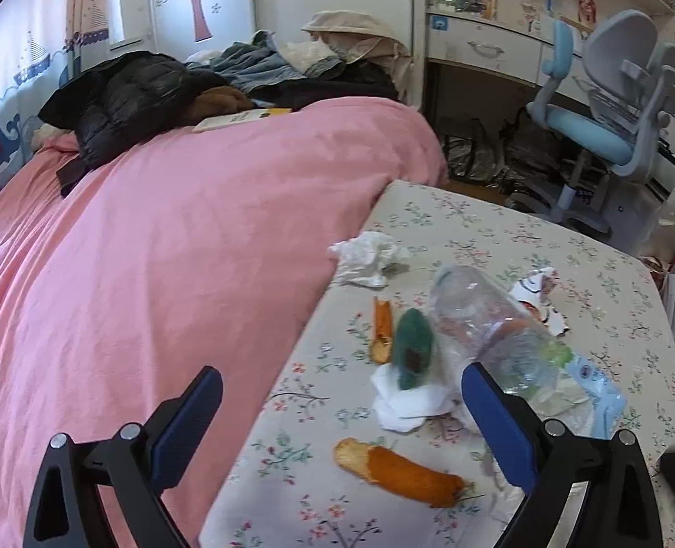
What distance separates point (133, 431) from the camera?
Estimated at 6.0 centimeters.

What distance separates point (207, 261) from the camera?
Estimated at 25.4 centimeters.

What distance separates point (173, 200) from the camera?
Estimated at 32.0 centimeters.

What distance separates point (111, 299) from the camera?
Estimated at 21.7 centimeters.

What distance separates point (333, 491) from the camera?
Estimated at 16.0 centimeters.

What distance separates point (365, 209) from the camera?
Estimated at 36.4 centimeters.

